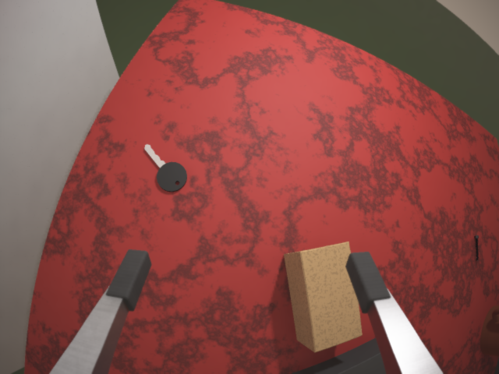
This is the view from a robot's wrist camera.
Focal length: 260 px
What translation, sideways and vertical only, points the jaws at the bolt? 33.7 centimetres to the right, 12.5 centimetres down
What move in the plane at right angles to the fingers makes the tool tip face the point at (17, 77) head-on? 33.6 centimetres to the left, 10.8 centimetres up
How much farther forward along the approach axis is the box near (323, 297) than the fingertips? 3.5 centimetres
